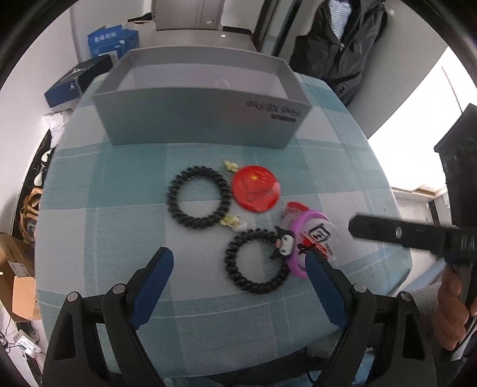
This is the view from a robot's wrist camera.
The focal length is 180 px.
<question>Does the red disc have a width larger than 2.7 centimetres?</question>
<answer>yes</answer>
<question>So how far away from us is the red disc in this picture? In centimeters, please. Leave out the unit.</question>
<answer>15.1</answer>
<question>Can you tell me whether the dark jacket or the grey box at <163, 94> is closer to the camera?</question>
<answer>grey box</answer>
